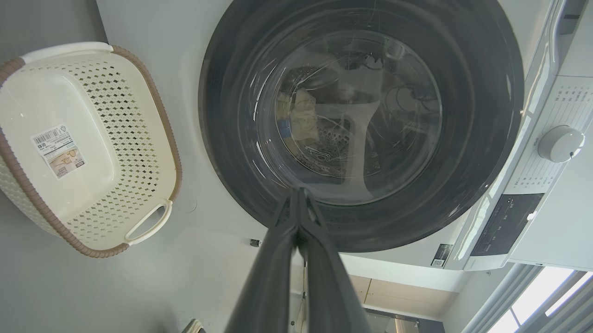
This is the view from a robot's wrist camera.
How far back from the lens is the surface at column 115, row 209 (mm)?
400 mm
